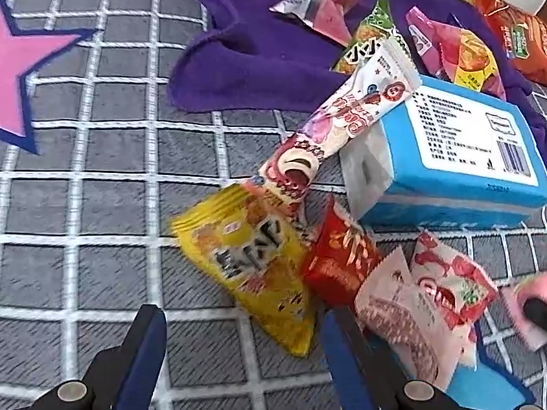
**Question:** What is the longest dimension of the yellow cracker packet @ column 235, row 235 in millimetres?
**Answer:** Roughly 73 millimetres.

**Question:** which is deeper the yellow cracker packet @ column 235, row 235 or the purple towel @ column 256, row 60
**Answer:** That would be the purple towel.

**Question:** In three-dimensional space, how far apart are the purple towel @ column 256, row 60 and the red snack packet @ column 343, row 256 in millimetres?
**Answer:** I get 132 millimetres.

